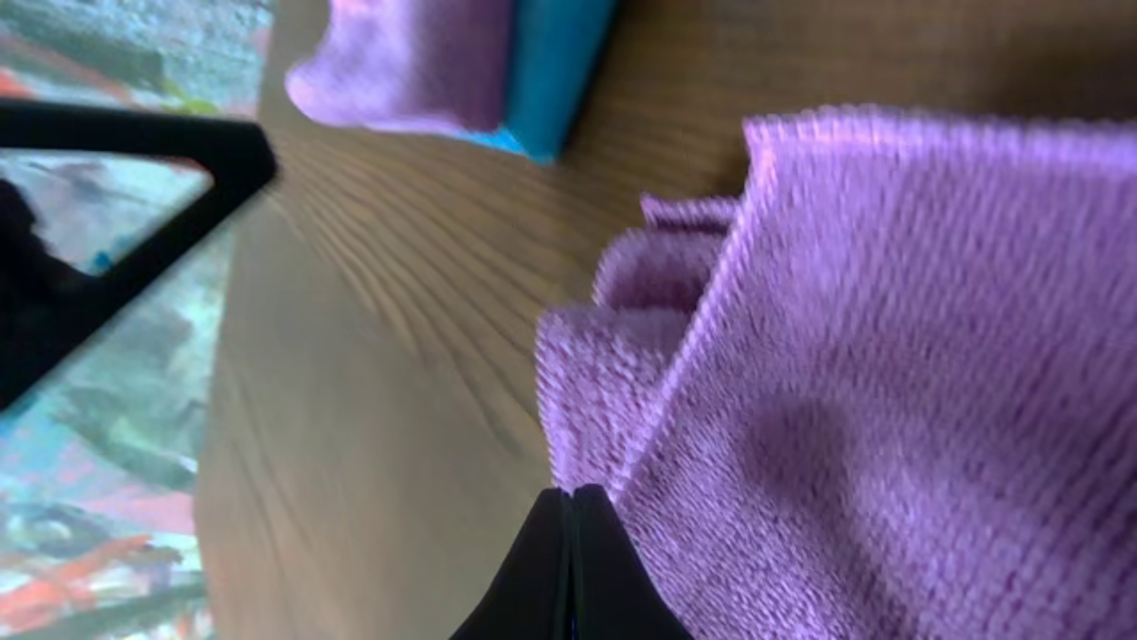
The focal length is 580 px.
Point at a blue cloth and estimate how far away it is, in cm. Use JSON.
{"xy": [526, 130], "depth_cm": 20.9}
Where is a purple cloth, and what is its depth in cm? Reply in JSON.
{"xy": [839, 376], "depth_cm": 8.9}
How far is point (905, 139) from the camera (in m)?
0.078
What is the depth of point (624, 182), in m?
0.194
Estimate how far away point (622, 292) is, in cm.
14.0
